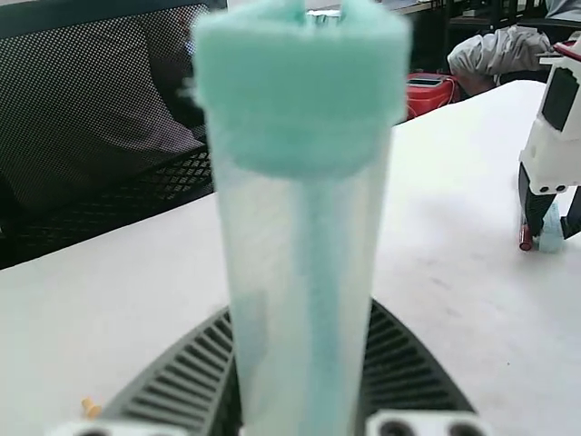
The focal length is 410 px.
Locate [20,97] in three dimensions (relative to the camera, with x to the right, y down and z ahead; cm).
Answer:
(-39.4, -17.6, 59.7)

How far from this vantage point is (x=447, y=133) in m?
0.526

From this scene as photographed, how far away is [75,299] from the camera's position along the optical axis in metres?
0.358

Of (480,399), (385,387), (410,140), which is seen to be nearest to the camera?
(385,387)

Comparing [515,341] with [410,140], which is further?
[410,140]

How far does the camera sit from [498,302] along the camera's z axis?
0.280 metres

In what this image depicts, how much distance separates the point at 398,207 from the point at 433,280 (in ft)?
0.350

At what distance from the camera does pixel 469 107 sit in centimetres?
58.4

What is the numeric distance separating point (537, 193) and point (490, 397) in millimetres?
154

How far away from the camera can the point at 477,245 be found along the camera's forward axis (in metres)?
0.334

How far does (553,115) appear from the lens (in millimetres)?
271

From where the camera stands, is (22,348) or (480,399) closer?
(480,399)

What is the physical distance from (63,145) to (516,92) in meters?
0.700

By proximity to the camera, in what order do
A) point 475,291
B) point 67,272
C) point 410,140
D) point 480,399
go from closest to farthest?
point 480,399, point 475,291, point 67,272, point 410,140

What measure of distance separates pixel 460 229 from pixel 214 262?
0.715 feet

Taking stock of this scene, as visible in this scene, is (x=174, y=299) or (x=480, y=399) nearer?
(x=480, y=399)

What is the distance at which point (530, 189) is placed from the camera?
305 millimetres

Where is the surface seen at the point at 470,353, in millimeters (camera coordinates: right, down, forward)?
(109, 82, 250)

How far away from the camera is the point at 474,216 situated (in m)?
0.368

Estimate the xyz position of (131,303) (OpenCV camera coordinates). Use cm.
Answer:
(-13.3, 7.0, 34.1)

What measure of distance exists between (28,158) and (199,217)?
37.8 centimetres

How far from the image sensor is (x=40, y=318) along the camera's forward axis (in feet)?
1.131

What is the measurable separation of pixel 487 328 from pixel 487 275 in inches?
2.06
